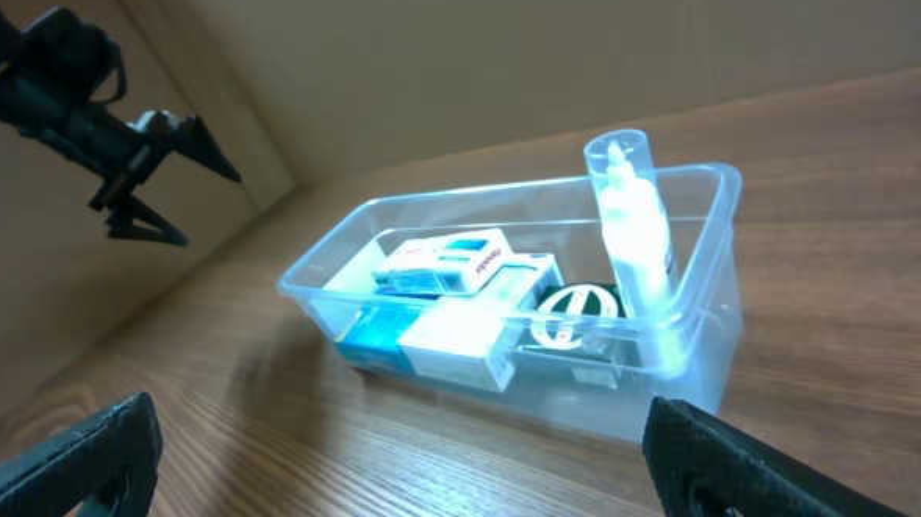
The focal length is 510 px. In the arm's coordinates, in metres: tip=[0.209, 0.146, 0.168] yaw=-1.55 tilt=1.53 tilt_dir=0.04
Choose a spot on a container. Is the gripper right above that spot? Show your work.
Container: at (543, 211)
Going straight down, the gripper lands: below the image
Error right in the image ≈ 0.046 m
Error up in the image ≈ 0.262 m
Image right, in the arm's axes = (cos(yaw), sin(yaw)) = (cos(-1.55), sin(-1.55)) = (0.021, -1.000)
Image up, in the arm's axes = (-sin(yaw), cos(yaw)) = (1.000, 0.021)
Move = error right · image right + error up · image up = 0.046 · (0.021, -1.000) + 0.262 · (1.000, 0.021) = (0.263, -0.040) m
Goal = tip + move = (0.209, 0.146) + (0.263, -0.040) = (0.472, 0.106) m
Length of the move = √(0.263² + (-0.040)²) = 0.266 m
Lined up (within 0.02 m)? 0.266 ≥ 0.02, so no
